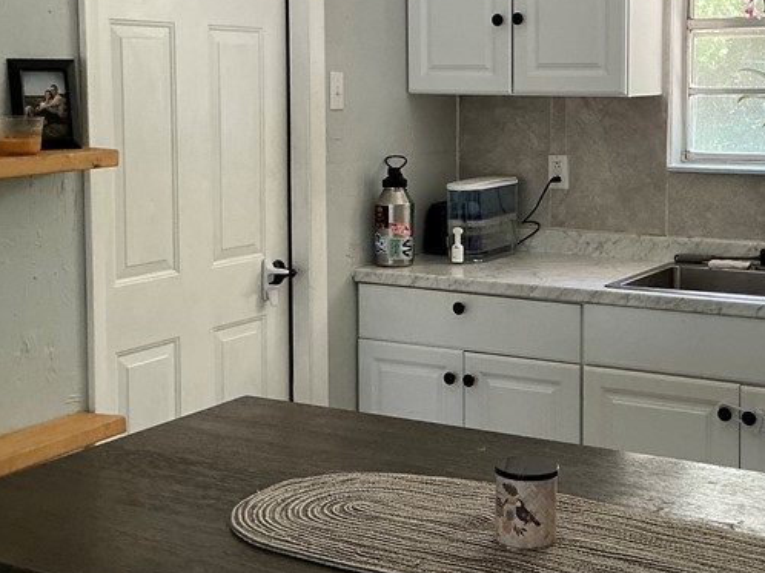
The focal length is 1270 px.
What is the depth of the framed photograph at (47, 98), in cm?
273.9
